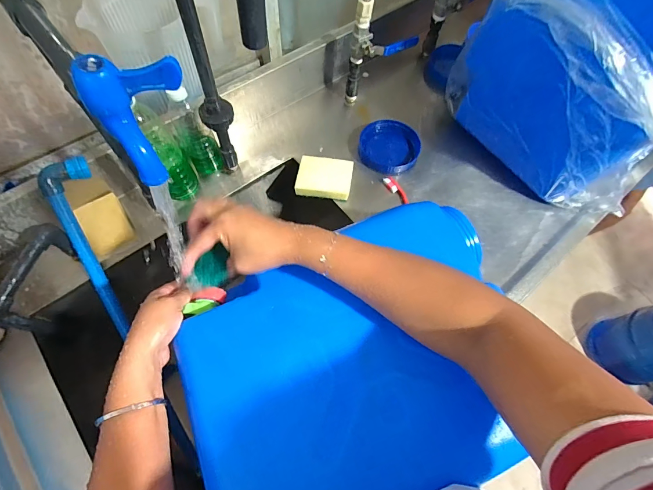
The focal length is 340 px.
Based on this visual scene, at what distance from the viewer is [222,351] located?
36.7 cm

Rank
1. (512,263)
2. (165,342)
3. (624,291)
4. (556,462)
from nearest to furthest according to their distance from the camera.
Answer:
(556,462)
(165,342)
(512,263)
(624,291)

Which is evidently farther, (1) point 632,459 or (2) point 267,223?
(2) point 267,223

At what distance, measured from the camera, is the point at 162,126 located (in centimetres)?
54.2

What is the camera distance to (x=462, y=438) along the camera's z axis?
0.330 metres

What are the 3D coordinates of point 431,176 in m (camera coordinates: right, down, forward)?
(0.212, -0.139, 0.689)

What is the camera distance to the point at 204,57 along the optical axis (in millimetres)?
455

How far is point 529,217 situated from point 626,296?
1283 mm

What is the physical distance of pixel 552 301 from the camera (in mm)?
1437

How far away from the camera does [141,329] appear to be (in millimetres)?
361

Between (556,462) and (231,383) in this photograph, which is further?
(231,383)

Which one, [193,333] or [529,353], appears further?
[193,333]

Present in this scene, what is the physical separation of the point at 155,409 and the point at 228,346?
91 mm

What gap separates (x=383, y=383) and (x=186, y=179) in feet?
1.598

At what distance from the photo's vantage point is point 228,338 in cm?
37.2

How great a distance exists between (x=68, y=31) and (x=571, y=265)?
6.262 feet

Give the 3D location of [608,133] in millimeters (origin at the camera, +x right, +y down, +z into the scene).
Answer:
(412, -162, 499)

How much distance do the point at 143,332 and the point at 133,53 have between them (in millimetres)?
404

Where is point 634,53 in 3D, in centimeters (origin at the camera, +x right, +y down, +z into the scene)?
(38.2, -23.7, 42.3)

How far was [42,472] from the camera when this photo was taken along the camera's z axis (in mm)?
468

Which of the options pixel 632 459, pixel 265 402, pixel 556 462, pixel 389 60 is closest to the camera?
pixel 632 459

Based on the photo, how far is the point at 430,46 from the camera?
2.673 feet

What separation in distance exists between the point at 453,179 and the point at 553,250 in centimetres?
22.1
